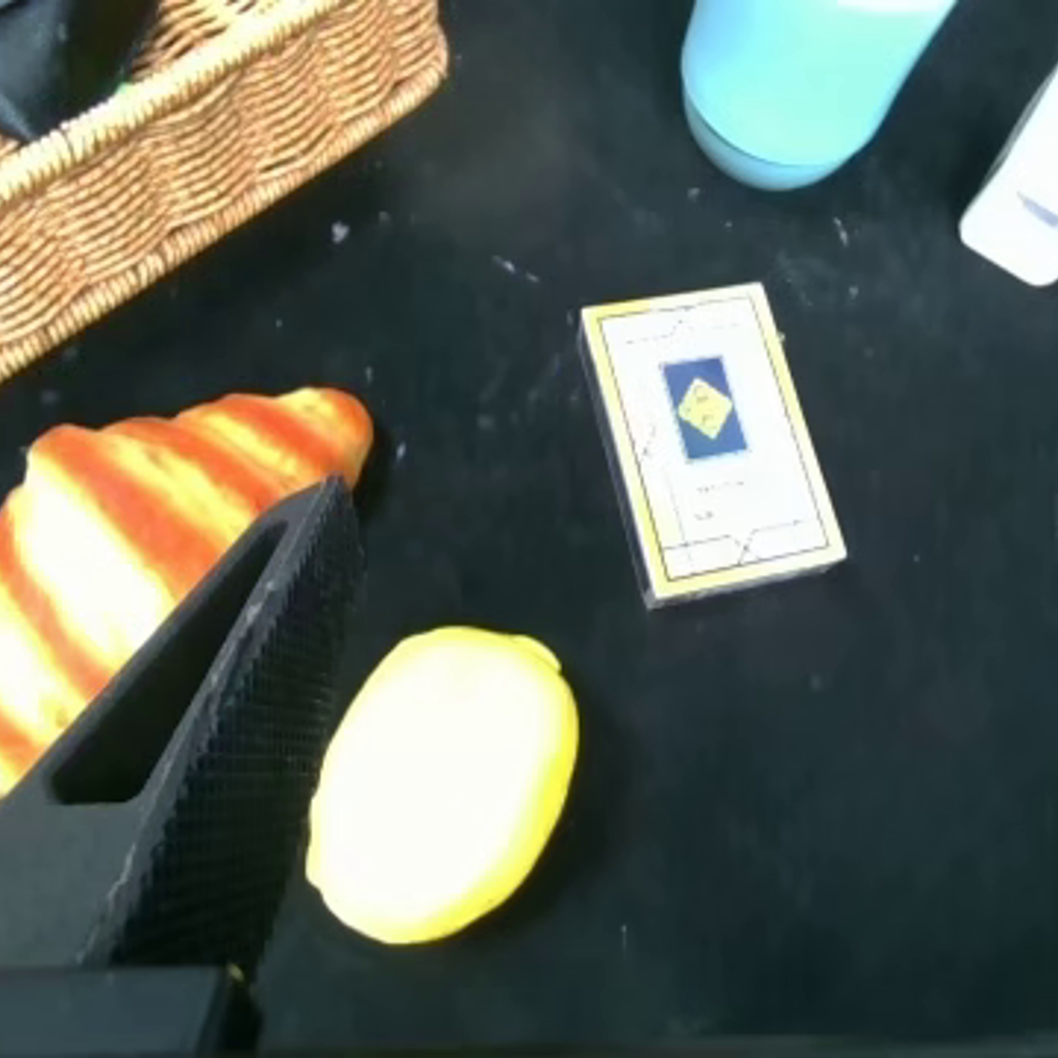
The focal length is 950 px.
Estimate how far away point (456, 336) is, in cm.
31.2
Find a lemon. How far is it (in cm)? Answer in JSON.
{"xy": [445, 783], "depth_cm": 21.8}
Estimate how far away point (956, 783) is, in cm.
29.0
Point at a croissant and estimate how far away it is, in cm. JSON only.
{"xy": [136, 498], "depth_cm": 23.3}
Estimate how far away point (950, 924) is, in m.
0.28
